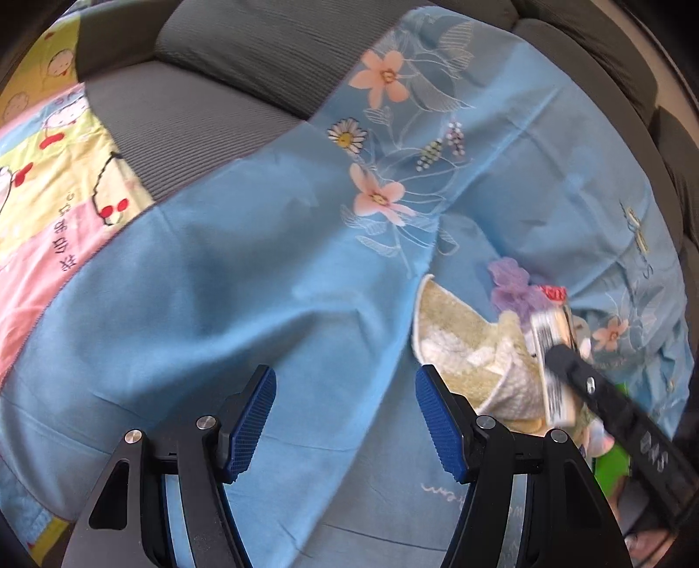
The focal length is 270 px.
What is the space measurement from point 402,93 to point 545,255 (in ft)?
1.042

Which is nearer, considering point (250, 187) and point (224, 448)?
point (224, 448)

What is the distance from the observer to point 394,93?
280 millimetres

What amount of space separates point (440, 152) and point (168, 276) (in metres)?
0.363

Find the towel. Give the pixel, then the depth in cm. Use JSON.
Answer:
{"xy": [454, 344], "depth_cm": 22.5}

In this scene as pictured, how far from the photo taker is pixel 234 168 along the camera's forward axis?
214mm

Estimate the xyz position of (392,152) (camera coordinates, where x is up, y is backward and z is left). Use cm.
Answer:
(21.0, -34.1, -6.5)

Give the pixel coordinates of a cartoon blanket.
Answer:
(43,197)

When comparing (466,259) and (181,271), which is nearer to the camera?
(181,271)

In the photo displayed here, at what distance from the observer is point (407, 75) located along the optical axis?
26.4 centimetres

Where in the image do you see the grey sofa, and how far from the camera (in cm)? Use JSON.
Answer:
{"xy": [196, 109], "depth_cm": 25.2}

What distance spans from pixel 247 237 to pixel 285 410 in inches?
5.09

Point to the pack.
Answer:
(550, 337)

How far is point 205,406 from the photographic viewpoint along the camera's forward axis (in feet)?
0.445

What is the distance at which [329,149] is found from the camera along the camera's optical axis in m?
0.294

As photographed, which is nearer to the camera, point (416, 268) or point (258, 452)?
point (258, 452)

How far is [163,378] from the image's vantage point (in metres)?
0.117

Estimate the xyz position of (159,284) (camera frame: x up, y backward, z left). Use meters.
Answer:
(0.009, -0.138, 0.116)

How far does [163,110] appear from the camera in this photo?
226mm

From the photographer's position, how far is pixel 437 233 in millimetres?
319

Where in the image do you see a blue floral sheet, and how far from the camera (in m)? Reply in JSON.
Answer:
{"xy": [262, 283], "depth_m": 0.190}

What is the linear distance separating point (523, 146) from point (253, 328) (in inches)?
15.80
